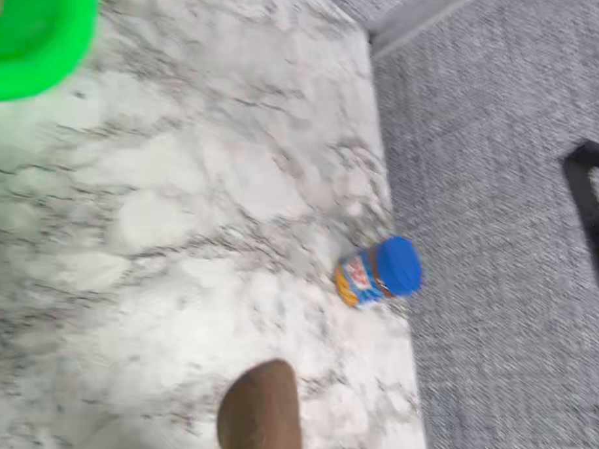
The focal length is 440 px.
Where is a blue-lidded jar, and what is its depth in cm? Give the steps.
Location: (378, 272)
Endpoints: (336, 287), (418, 260)
Apparent size = sqrt((418 - 336)^2 + (287 - 260)^2) = 86 px
Physical size ≈ 8.8 cm
Depth = focal length * physical size / apparent size = 440 * 8.8 / 86 = 45.0 cm
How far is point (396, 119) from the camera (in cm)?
70.8
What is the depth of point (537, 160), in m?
0.56
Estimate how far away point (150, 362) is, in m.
0.31
